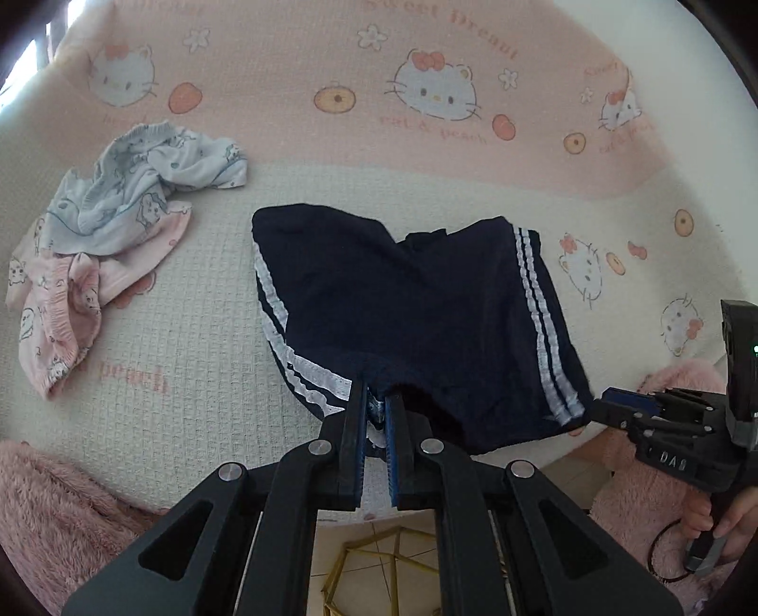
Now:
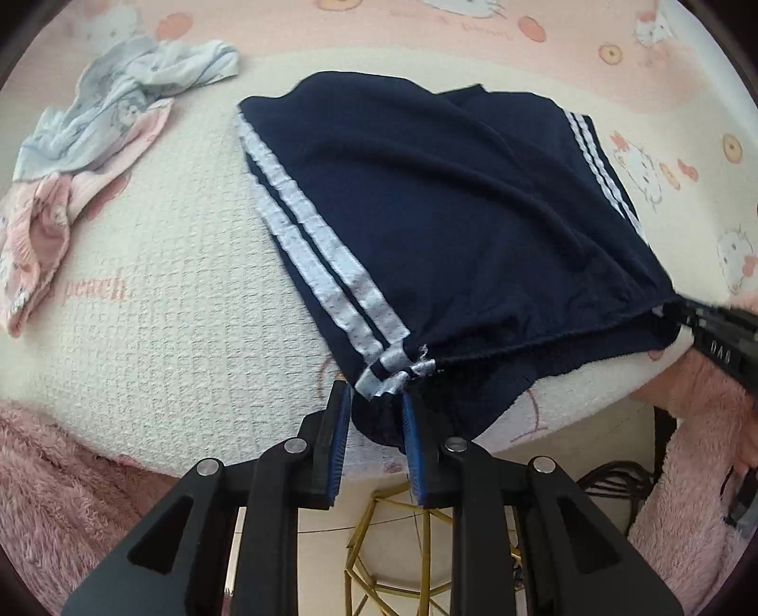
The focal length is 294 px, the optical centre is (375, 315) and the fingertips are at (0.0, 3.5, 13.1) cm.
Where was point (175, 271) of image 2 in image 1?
[212, 379]
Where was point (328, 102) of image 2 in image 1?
[316, 234]
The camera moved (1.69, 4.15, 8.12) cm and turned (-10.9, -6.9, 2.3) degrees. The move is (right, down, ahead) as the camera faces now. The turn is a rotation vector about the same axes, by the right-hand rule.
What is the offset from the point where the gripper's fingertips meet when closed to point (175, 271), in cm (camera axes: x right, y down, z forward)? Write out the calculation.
Match in image 1: (212, 379)
Lens distortion: too large to triangulate
Depth ≈ 14.7 cm
Right of the camera ≈ -12.1 cm
Down from the camera ≈ -2.6 cm
From the fingertips = (right, down, depth) - fingertips = (-12.1, -2.6, 14.7) - (0.0, 3.5, 13.1) = (-12.1, -6.1, 1.6) cm
Between the fingers? no
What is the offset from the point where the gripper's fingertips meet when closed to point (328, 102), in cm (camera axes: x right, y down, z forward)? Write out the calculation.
Match in image 1: (316, 234)
Lens distortion: too large to triangulate
Depth ≈ 17.2 cm
Right of the camera ≈ -3.5 cm
Down from the camera ≈ -15.6 cm
From the fingertips = (right, down, depth) - fingertips = (-3.5, -15.6, 17.2) - (0.0, 3.5, 13.1) = (-3.5, -19.1, 4.1) cm
Between the fingers? no
